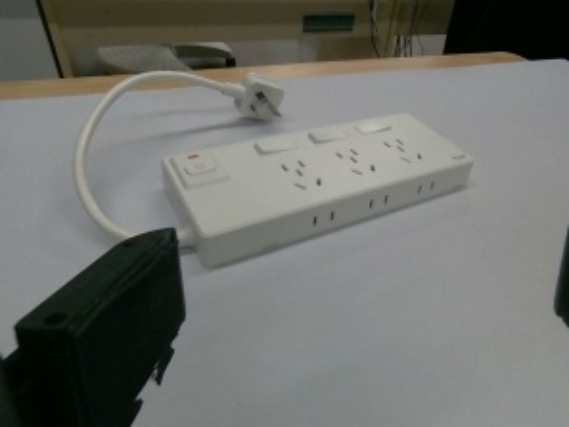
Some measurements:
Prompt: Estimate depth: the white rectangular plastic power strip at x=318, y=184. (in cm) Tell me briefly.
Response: Looks like 26.9 cm.

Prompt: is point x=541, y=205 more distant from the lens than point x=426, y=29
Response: No

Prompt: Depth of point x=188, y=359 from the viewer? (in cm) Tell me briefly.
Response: The depth is 19.7 cm.

